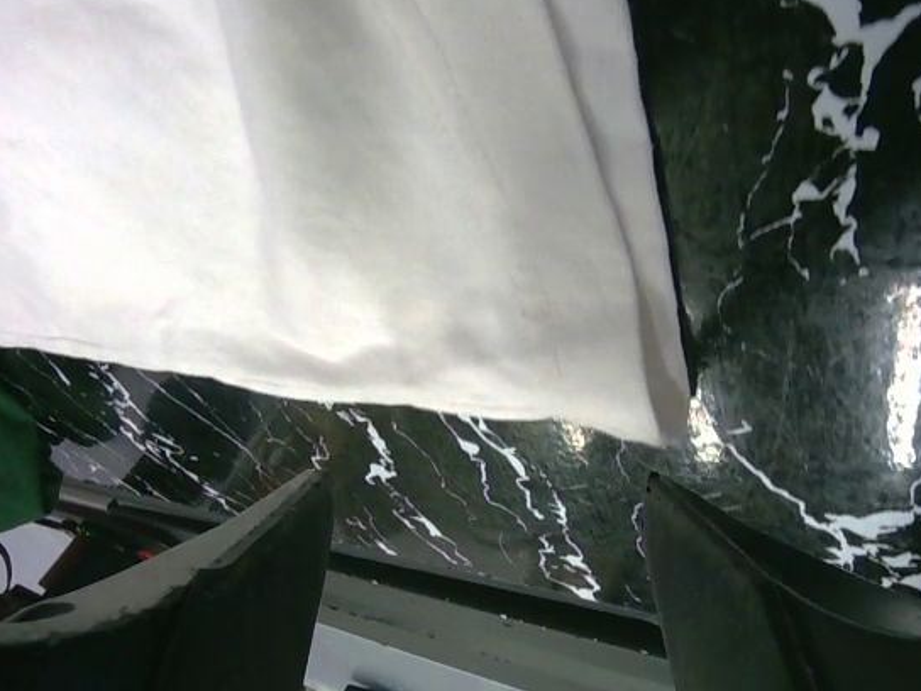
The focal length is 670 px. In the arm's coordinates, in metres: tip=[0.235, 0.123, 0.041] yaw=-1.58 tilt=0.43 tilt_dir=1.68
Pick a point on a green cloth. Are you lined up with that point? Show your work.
Green cloth: at (0, 478)
Spot straight below the gripper: (528, 400)
Offset right in the picture ≈ -0.324 m
Offset up in the picture ≈ -0.214 m
Picture right, in the arm's axes = (cos(yaw), sin(yaw)) = (cos(-1.58), sin(-1.58)) = (-0.009, -1.000)
Picture up, in the arm's axes = (-sin(yaw), cos(yaw)) = (1.000, -0.009)
Move = offset right × picture right + offset up × picture up = -0.324 × (-0.009, -1.000) + (-0.214) × (1.000, -0.009) = (-0.211, 0.326) m
Target = tip + move = (0.235, 0.123) + (-0.211, 0.326) = (0.024, 0.449) m
Distance to move = √((-0.211)² + 0.326²) = 0.388 m
Lined up (within 0.02 m)? 0.388 ≥ 0.02, so no
